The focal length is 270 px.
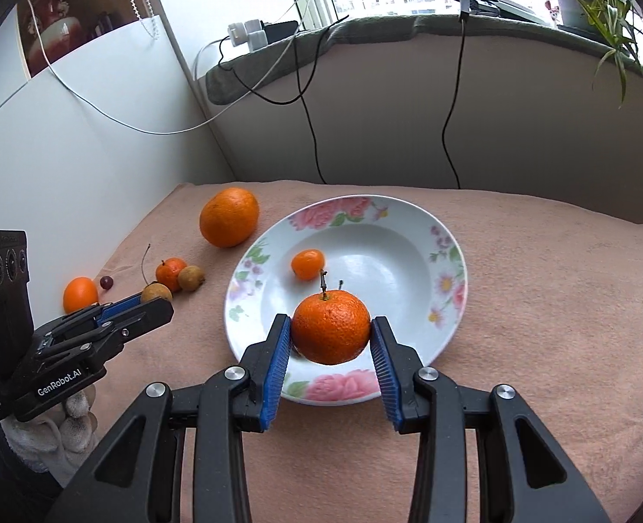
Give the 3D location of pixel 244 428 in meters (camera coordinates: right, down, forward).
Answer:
(-0.023, 0.049, 0.065)

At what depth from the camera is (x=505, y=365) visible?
0.440ft

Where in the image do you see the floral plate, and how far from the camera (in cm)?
(449,259), 17.0 cm

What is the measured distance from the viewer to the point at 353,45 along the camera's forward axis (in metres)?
0.28

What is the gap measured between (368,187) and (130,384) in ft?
1.14

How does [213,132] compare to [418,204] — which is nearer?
[418,204]

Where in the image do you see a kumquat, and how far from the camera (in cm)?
(307,264), 21.7 cm

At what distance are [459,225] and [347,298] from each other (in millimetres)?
164

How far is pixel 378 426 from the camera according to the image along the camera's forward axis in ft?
0.45

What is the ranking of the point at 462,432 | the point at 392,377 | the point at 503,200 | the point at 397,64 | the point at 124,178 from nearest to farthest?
the point at 462,432, the point at 392,377, the point at 503,200, the point at 397,64, the point at 124,178

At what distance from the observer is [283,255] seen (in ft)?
0.77

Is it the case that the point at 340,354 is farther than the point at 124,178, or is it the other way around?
the point at 124,178

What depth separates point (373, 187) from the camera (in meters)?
0.30

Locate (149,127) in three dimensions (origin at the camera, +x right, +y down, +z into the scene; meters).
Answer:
(-0.336, -0.257, 0.391)

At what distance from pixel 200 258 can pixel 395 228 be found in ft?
0.75

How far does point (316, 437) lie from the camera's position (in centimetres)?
14.1

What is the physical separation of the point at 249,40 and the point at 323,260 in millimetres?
436

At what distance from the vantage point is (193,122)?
1.570 ft

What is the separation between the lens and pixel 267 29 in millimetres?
341
